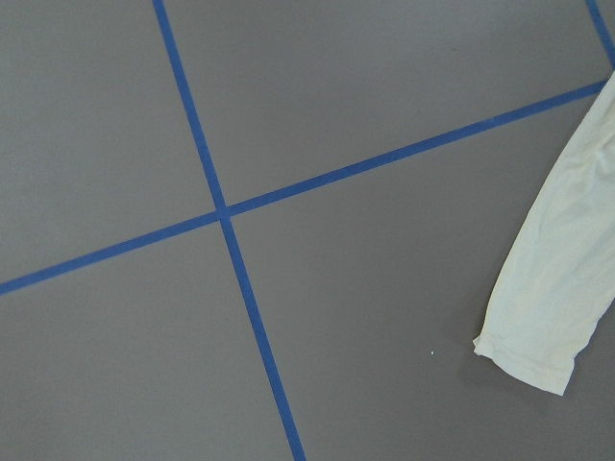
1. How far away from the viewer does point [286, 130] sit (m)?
0.425
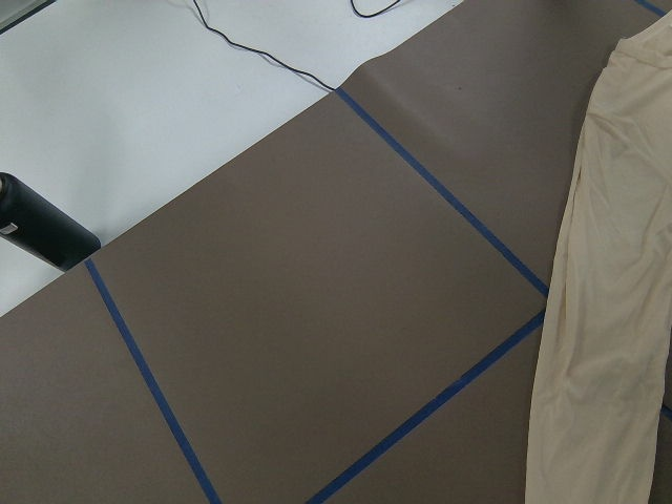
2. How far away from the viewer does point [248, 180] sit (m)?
0.637
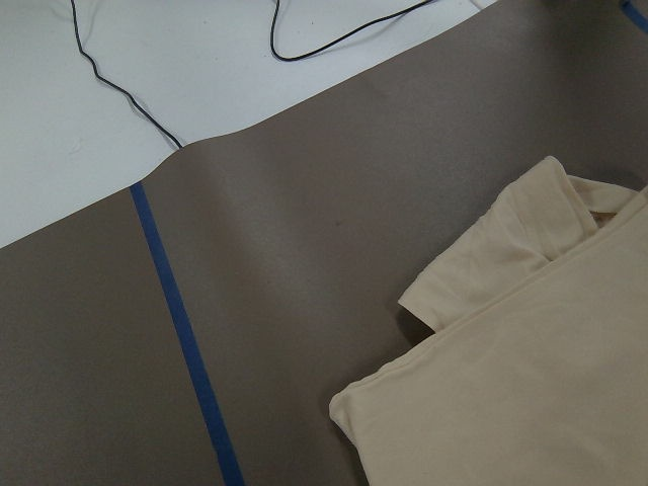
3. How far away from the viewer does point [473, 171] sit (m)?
0.318
